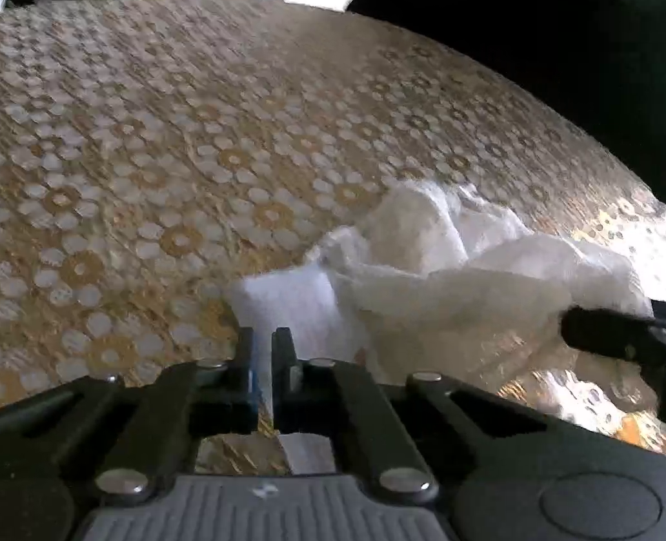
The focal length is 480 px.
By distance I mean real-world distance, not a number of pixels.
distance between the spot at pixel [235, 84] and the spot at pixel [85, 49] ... 122 millimeters
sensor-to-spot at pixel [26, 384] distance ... 154 millimeters
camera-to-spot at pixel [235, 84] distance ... 309 millimeters
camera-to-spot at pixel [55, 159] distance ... 225 millimeters
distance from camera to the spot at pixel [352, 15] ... 445 millimeters
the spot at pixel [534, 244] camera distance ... 187 millimeters
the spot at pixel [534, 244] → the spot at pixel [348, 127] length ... 166 millimeters
